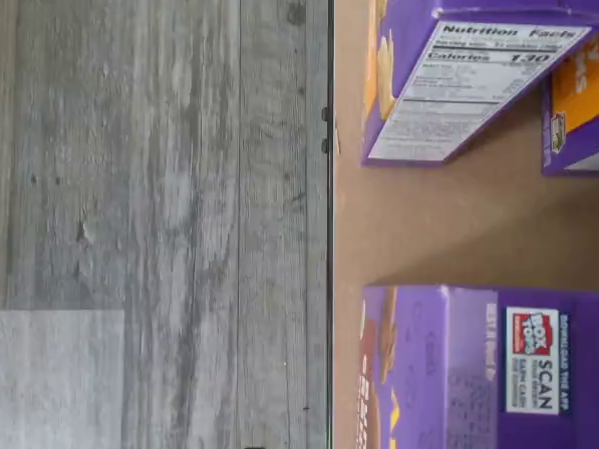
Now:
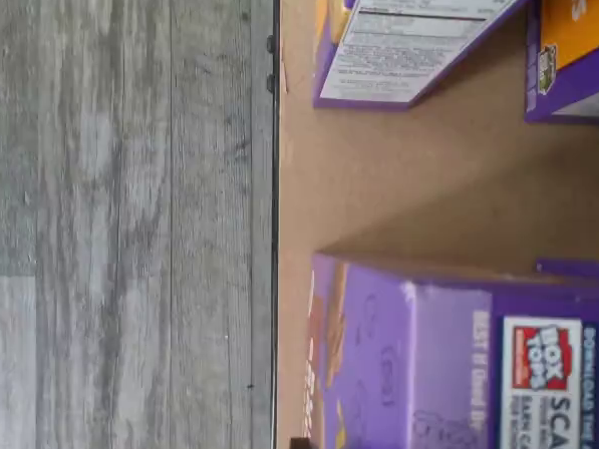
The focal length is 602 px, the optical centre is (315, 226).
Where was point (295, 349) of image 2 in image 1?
[348, 370]
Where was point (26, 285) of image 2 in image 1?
[116, 317]
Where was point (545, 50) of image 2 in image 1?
[556, 116]
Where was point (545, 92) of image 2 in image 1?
[557, 151]
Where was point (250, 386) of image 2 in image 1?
[305, 408]
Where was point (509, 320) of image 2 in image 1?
[510, 309]
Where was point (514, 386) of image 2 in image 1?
[514, 352]
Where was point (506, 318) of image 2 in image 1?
[508, 308]
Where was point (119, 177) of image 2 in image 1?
[196, 226]
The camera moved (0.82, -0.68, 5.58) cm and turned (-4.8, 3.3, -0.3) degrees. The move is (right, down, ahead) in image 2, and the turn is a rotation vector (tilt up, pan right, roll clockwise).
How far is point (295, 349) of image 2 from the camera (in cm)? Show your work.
Same point in image 1: (348, 370)
Lens distortion: small
Corrected for the turn = (348, 370) rotated by (4.8, -3.3, 0.3) degrees = (312, 318)
Disparity in y = 318 − 349 = -31 px
Pixels from centre = 318 − 226 = 92 px
Depth = (focal length × move down − pixels from centre × move ahead) / disparity = (602 × (-0.68) − 92 × 5.58) / (-31) = (-409.36 − 513.36) / (-31) = -922.72 / (-31) = 29.8 cm
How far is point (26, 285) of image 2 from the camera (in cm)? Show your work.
Same point in image 1: (116, 317)
Lens distortion: small
Corrected for the turn = (116, 317) rotated by (4.8, -3.3, 0.3) degrees = (78, 266)
Disparity in x = 78 − 26 = 52 px
Pixels from centre = 78 − 315 = -237 px
Depth = (focal length × move right − pixels from centre × move ahead) / disparity = (602 × 0.82 − (-237) × 5.58) / 52 = (493.64 − (-1322.46)) / 52 = 1816.1 / 52 = 34.9 cm
